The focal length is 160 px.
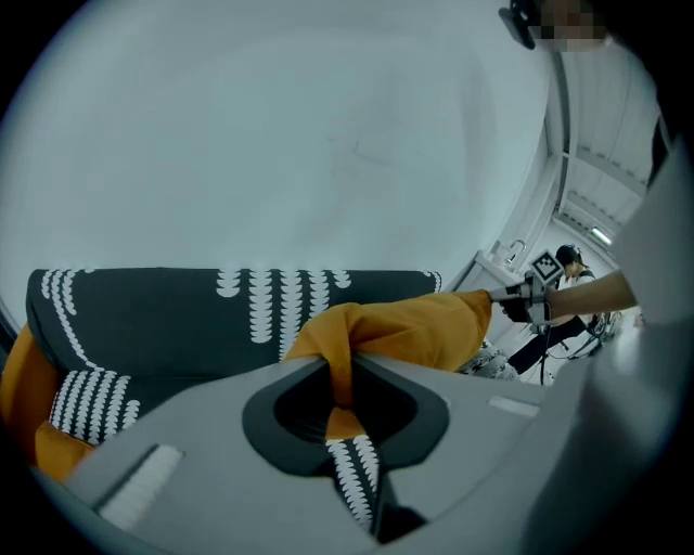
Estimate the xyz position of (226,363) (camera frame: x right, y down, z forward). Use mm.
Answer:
(-301, 215, 329)

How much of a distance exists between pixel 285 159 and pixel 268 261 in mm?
214

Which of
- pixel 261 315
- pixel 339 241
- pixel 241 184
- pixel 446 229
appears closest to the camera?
pixel 241 184

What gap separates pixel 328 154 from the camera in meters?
0.274

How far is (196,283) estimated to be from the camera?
0.256 meters

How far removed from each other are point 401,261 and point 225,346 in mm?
571

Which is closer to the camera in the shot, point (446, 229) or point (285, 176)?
point (285, 176)

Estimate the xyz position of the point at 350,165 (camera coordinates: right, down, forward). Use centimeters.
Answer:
(0.9, -23.6, 30.3)

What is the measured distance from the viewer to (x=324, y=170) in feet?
0.955

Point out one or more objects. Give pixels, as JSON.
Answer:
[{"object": "cushion", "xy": [412, 325]}]

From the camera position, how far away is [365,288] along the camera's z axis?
0.484m

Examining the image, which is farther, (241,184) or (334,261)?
(334,261)

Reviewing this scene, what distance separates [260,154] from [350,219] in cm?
23.4

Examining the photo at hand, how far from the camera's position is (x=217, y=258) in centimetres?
29.0

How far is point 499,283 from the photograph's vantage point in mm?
722

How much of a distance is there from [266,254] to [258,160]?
0.615 feet

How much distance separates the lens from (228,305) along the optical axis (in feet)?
0.944

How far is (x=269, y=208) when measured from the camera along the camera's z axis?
11.39 inches
